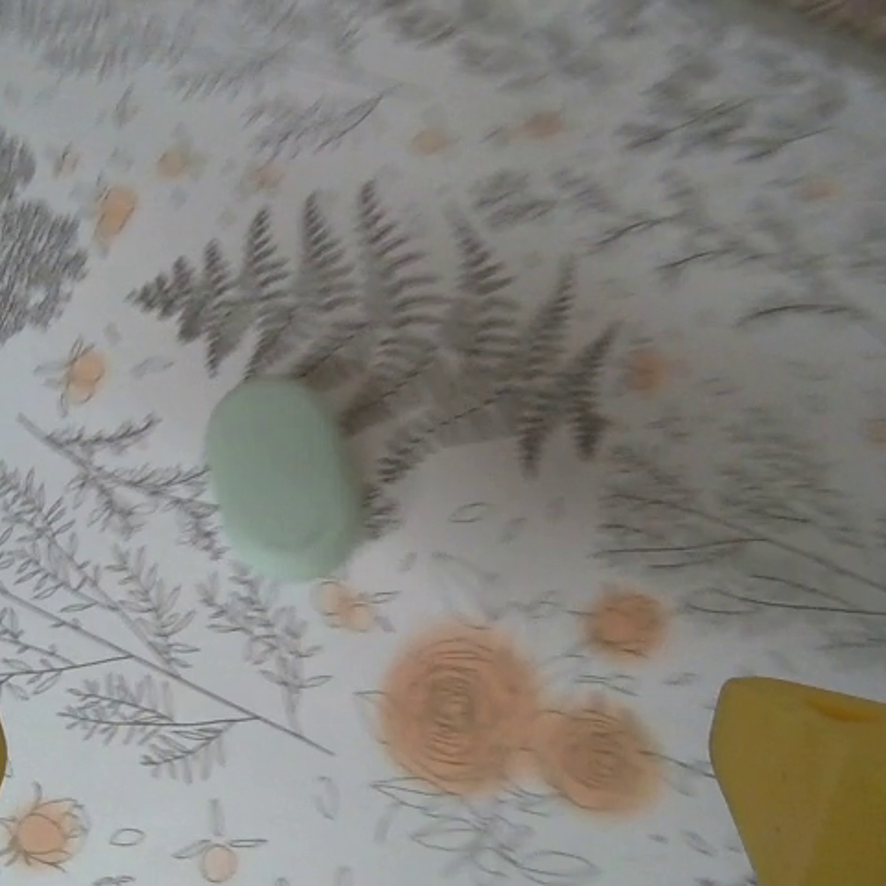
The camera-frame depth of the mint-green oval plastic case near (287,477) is 20.9 centimeters.
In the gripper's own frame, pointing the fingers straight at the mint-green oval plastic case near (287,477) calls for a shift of 1.8 centimeters left and 2.6 centimeters down.
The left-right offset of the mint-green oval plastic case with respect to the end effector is 1.8 centimeters left.
